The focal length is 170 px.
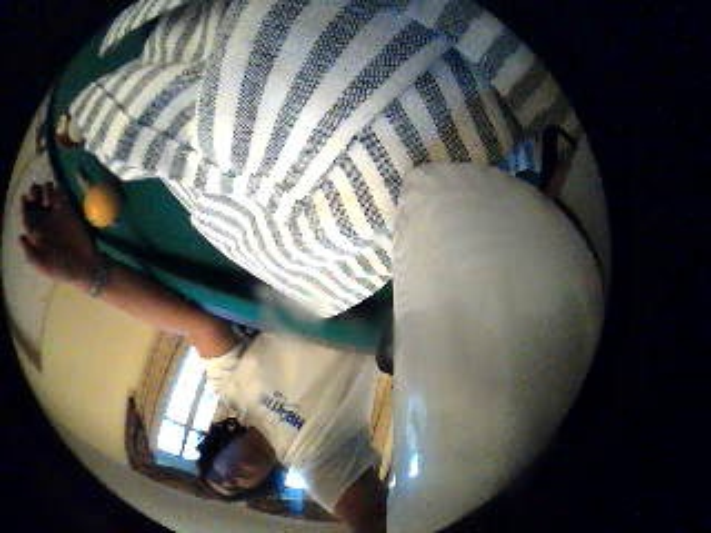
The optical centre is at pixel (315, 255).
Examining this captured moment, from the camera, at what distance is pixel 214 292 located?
18.1 centimetres

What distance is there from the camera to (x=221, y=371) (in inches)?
13.91

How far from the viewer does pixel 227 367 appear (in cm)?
35.8

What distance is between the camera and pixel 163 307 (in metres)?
0.21

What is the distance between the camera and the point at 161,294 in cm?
21.0

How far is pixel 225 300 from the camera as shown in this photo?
0.582 feet

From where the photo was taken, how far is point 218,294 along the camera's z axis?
0.590 ft
